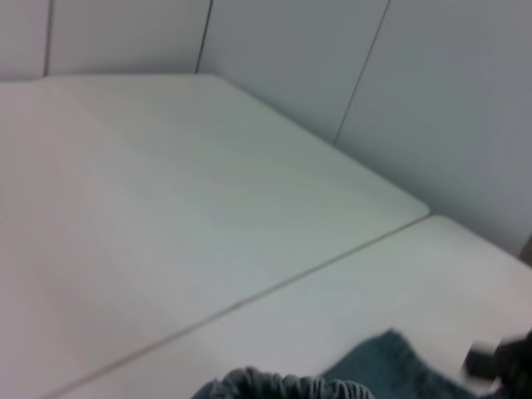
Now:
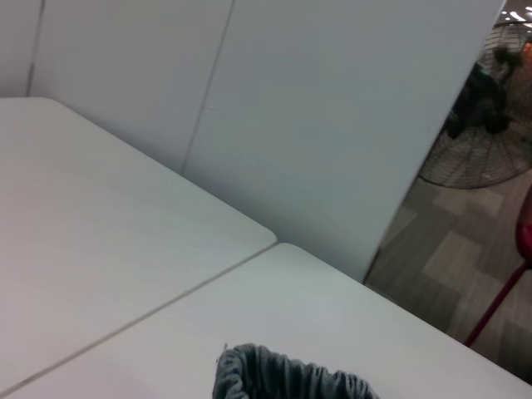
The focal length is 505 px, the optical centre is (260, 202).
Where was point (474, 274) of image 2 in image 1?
out of view
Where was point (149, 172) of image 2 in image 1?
[305, 143]
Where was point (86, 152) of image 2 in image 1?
[250, 124]
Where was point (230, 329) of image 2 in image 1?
[394, 286]
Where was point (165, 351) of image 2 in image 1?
[338, 297]
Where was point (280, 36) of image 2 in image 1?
[446, 11]
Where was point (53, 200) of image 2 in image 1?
[231, 164]
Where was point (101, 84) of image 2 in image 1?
[263, 62]
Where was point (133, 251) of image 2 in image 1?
[301, 211]
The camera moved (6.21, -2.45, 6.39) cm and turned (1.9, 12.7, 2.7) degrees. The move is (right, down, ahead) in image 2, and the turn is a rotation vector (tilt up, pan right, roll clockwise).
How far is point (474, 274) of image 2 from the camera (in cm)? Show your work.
Same point in image 1: out of view, so can't triangulate
Estimated depth ≈ 263.6 cm
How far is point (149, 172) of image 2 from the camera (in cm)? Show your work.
Same point in image 1: (305, 143)
Lens distortion: small
With the camera's turn undone = (305, 143) rotated by (-1.9, -12.7, -2.7) degrees = (190, 160)
Shift in x = 190 - 149 = 41 px
Pixels from centre = 190 - 260 = -70 px
Depth = (focal length × move right - pixels from centre × move ahead) / shift = (505 × 6.21 - (-70) × 6.39) / 41 = (3136.05 - (-447.3)) / 41 = 3583.35 / 41 = 87.4 cm
